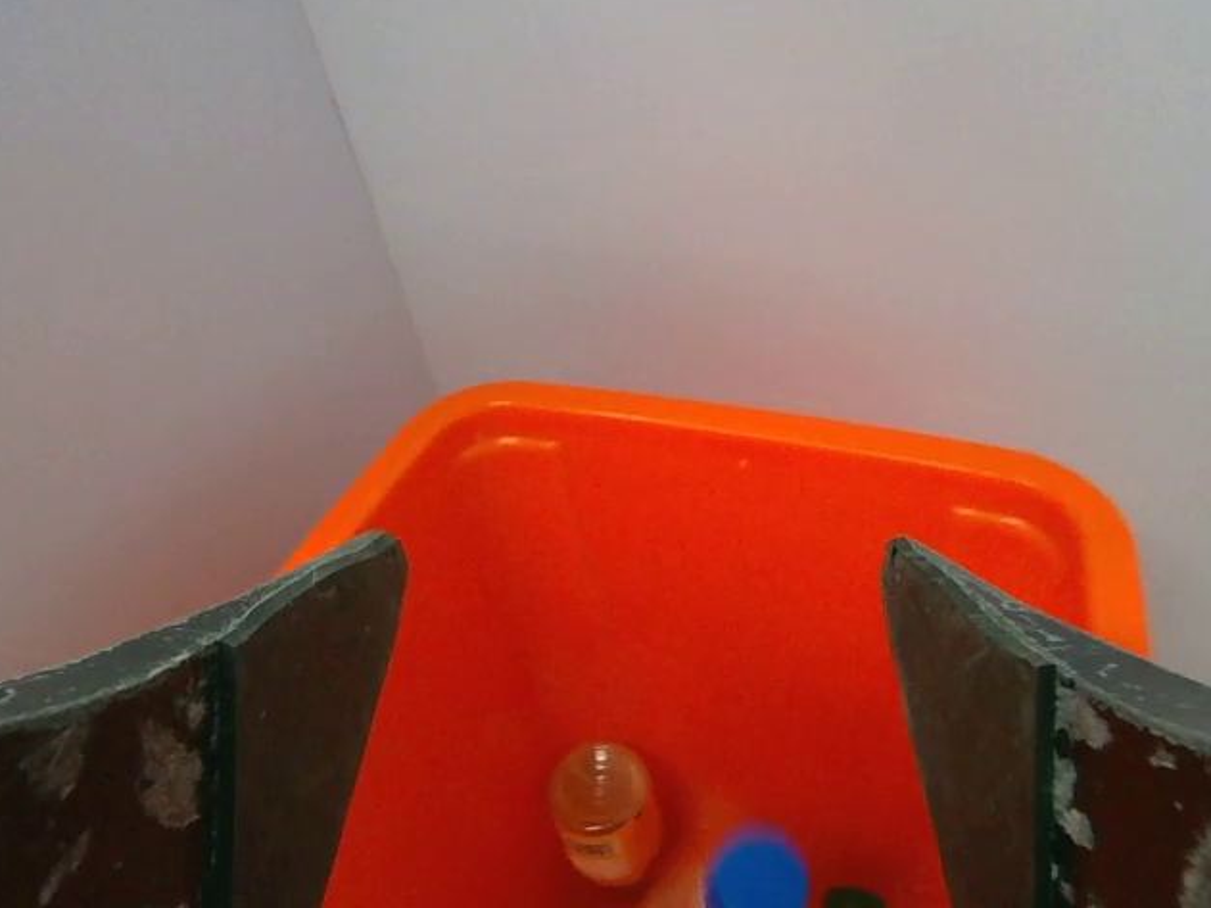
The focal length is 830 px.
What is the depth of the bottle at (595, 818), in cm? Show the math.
Real size ≈ 6.0 cm
Opposite edges: (556, 829), (654, 802)
Apparent size = √((654 − 556)² + (829 − 802)²) = 102 px
Distance from the camera = focal length × real size ÷ apparent size = 830 × 6.0 ÷ 102 = 48.8 cm
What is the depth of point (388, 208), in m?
0.479
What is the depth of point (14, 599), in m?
0.316
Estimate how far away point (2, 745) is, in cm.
6.1
